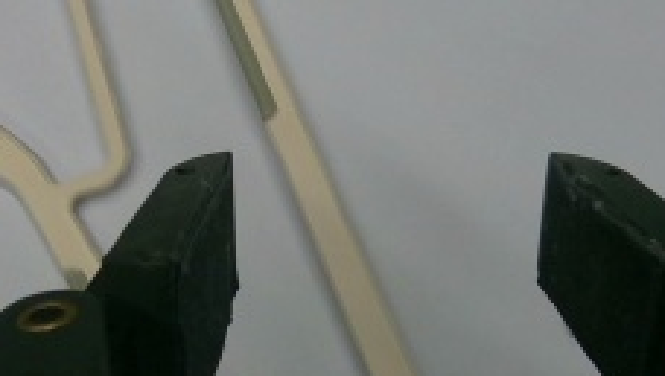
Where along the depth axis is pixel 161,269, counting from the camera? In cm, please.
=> 7.2 cm
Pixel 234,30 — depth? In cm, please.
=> 23.6 cm
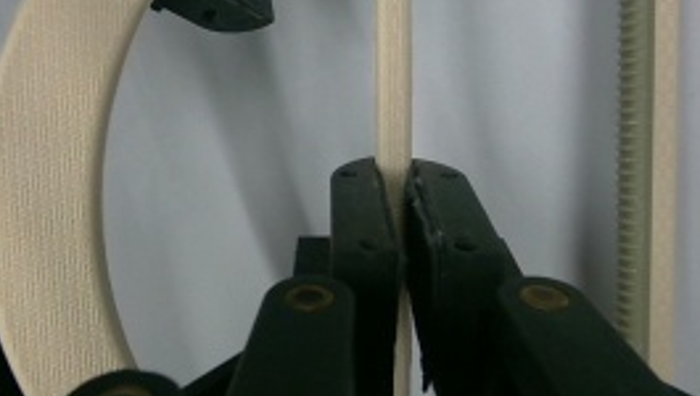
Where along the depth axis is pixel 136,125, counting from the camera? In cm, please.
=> 15.5 cm
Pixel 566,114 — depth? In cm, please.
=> 12.9 cm
